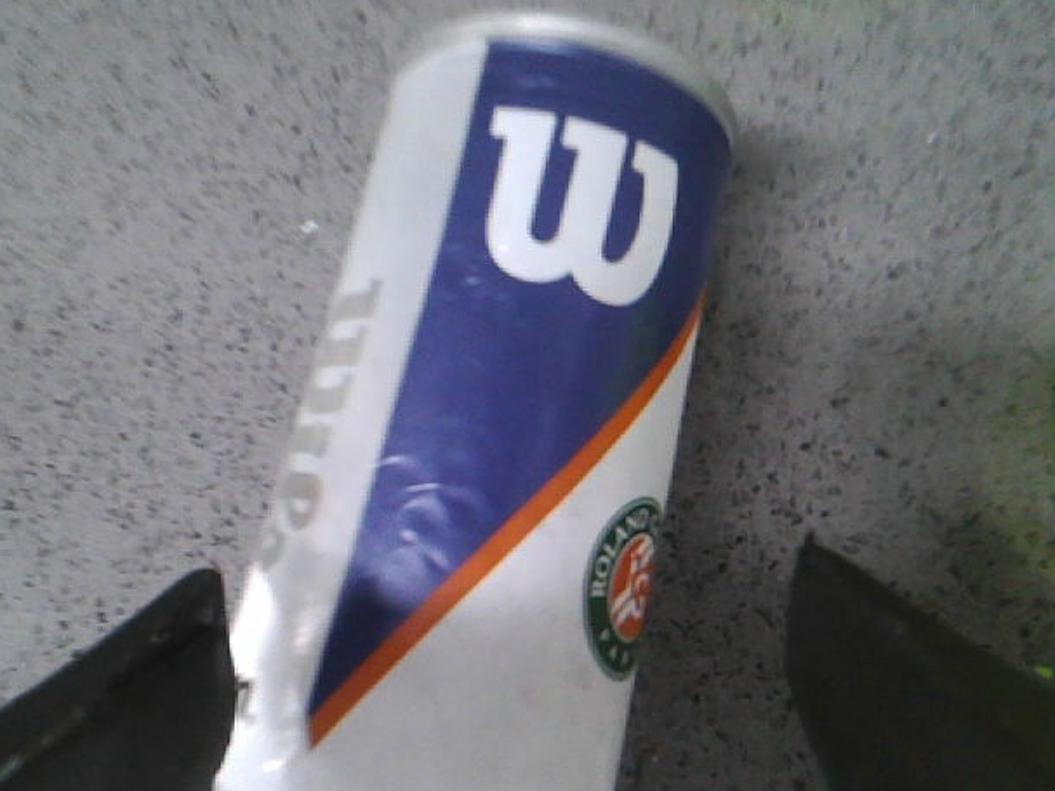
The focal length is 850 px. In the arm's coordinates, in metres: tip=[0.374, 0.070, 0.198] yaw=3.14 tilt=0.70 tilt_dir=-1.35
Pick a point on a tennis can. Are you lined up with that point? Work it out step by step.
Tennis can: pixel (499, 442)
Where the gripper would land if lowered vertically: (533, 626)
Gap right in the image ≈ -0.004 m
Gap up in the image ≈ 0.027 m
Image right, in the arm's axes = (cos(yaw), sin(yaw)) = (cos(3.14), sin(3.14)) = (-1.000, 0.002)
Image up, in the arm's axes = (-sin(yaw), cos(yaw)) = (-0.002, -1.000)
Move = gap right × image right + gap up × image up = -0.004 × (-1.000, 0.002) + 0.027 × (-0.002, -1.000) = (0.004, -0.027) m
Goal = tip + move = (0.374, 0.070) + (0.004, -0.027) = (0.378, 0.043) m
Length of the move = √(0.004² + (-0.027)²) = 0.027 m
Lined up (within 0.02 m)? 0.027 ≥ 0.02, so no
